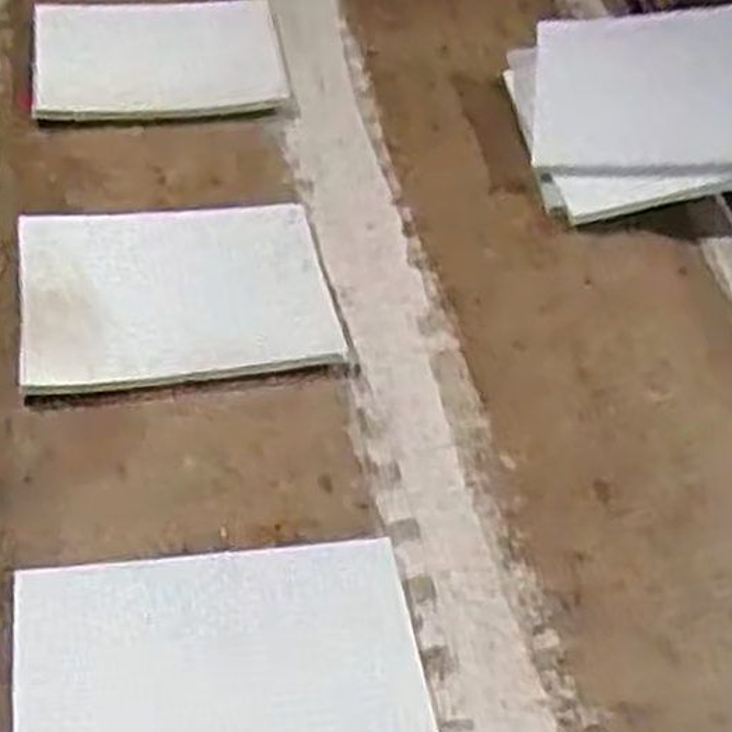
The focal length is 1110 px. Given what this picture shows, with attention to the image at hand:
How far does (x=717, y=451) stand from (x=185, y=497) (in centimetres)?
42.4

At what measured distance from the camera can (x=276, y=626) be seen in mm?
761

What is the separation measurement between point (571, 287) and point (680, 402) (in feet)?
0.470

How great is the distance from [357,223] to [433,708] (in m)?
0.462

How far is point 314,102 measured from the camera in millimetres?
1072

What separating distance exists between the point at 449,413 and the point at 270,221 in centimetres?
25.0

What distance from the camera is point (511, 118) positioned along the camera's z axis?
1123mm

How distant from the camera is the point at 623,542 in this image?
847mm

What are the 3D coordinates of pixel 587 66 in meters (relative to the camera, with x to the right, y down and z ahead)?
(0.216, -0.295, 1.109)

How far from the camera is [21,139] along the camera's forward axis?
1045 mm

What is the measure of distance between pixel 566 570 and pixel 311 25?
0.675m

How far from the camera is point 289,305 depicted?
94.1cm

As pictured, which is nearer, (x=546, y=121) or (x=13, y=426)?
(x=13, y=426)

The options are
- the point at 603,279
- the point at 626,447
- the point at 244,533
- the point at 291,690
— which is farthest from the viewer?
the point at 603,279

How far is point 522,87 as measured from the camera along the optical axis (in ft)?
3.679

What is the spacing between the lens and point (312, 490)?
33.00 inches

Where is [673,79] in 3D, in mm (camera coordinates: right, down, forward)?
(291, -272, 1075)

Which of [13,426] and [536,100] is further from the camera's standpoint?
[536,100]

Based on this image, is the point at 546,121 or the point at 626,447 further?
the point at 546,121

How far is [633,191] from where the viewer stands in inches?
41.41

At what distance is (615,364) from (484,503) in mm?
189

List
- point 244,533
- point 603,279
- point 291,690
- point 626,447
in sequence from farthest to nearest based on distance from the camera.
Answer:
point 603,279 → point 626,447 → point 244,533 → point 291,690

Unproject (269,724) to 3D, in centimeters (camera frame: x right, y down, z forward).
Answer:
(-6.3, 23.2, 71.6)
